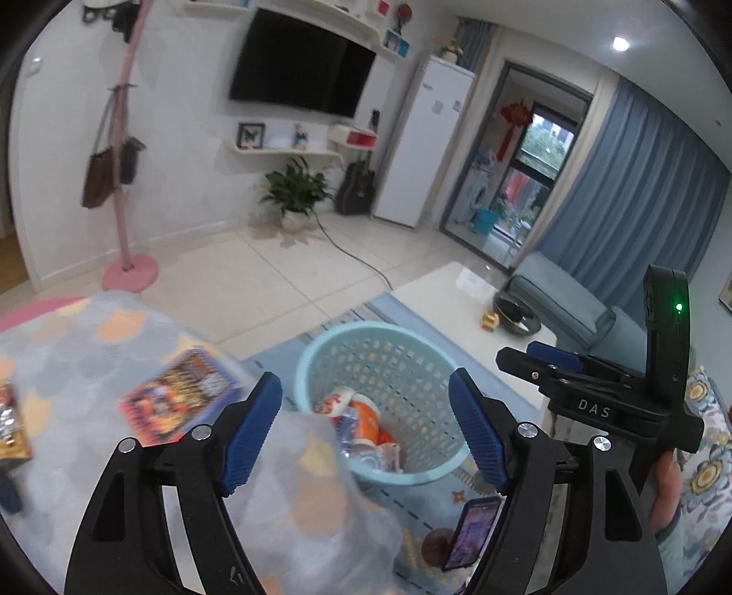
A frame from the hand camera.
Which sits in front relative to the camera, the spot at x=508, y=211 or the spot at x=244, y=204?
The spot at x=244, y=204.
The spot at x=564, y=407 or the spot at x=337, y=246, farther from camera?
The spot at x=337, y=246.
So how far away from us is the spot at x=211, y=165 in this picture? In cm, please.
136cm.
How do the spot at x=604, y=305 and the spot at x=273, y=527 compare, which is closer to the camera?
The spot at x=273, y=527.
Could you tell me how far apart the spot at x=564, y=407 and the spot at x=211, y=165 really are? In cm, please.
184cm.
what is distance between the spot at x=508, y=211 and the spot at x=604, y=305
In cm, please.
215cm.
